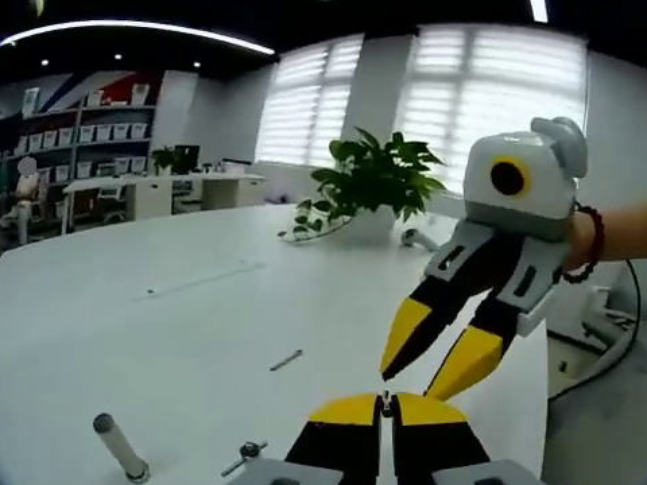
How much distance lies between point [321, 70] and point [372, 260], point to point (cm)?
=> That's roughly 342.6 centimetres.
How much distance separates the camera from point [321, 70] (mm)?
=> Approximately 3257 millimetres.
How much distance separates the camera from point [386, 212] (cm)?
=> The camera is 84.0 centimetres from point [386, 212].
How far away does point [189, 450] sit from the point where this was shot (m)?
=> 0.176 metres, roughly.
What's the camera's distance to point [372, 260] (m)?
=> Depth: 0.725 metres.
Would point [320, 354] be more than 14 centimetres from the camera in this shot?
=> Yes.
